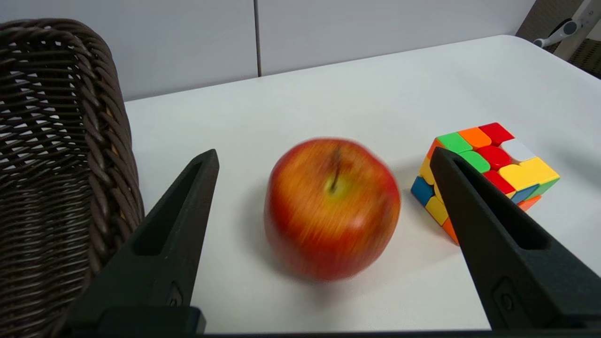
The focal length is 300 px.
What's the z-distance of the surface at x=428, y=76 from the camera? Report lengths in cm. ~37.4 cm
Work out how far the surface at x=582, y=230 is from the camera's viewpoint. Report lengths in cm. ~23.2 cm
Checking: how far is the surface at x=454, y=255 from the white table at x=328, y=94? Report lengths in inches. ~8.2 in
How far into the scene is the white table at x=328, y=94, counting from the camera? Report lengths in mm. ~338 mm
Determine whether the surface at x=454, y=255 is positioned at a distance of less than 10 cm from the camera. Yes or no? No
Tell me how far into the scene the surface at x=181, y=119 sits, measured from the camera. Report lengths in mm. ~298 mm
